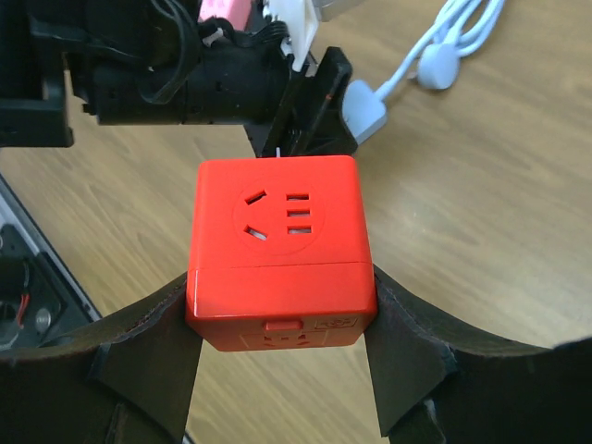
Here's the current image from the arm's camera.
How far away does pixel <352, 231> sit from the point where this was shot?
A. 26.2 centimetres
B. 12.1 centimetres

B. 12.1 centimetres

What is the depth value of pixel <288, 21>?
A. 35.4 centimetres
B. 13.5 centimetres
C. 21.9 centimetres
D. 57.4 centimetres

C. 21.9 centimetres

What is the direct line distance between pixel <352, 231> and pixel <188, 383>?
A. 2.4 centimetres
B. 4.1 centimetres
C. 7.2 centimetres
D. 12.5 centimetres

C. 7.2 centimetres

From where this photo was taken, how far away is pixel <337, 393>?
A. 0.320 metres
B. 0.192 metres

A. 0.320 metres

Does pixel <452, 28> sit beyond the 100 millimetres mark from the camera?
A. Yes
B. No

A. Yes

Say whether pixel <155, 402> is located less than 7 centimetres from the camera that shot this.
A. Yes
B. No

B. No

